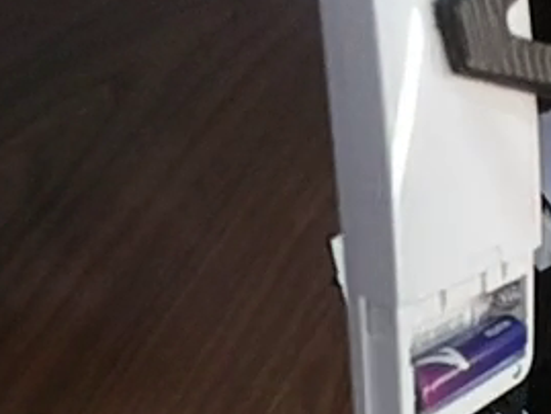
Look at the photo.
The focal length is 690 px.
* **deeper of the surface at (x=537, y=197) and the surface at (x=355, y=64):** the surface at (x=537, y=197)
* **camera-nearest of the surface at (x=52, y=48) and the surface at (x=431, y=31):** the surface at (x=431, y=31)
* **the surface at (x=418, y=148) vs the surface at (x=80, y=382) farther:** the surface at (x=80, y=382)
